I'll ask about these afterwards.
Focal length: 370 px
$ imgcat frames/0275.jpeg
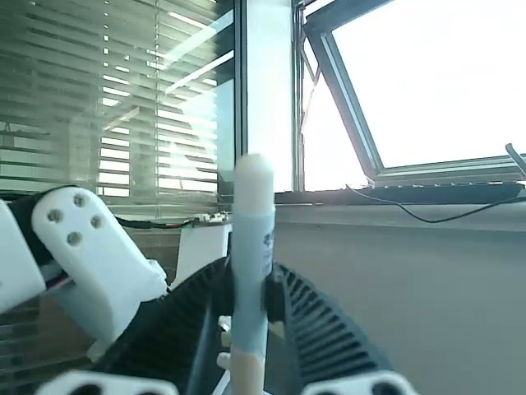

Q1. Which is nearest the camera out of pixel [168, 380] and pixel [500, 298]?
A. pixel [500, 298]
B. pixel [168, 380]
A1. B

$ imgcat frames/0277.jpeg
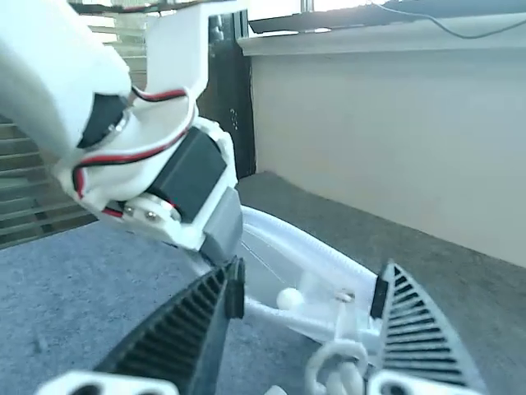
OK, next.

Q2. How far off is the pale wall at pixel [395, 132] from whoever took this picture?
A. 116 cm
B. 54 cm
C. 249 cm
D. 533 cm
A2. B

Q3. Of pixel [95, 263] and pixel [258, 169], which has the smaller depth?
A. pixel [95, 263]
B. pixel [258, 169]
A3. A

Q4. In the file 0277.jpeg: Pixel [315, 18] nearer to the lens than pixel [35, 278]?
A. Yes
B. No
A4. B

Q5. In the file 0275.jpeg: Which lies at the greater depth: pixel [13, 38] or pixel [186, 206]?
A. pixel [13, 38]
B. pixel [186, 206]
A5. B

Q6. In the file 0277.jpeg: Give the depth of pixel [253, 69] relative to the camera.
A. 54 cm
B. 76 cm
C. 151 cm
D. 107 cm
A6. B

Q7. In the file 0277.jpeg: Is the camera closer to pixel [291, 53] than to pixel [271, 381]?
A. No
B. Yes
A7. A

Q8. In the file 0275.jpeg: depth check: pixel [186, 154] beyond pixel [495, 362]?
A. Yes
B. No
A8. A

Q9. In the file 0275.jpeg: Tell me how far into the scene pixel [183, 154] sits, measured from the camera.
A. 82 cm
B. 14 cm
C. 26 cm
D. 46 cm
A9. A

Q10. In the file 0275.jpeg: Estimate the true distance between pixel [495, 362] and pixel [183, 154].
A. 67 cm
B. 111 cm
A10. A

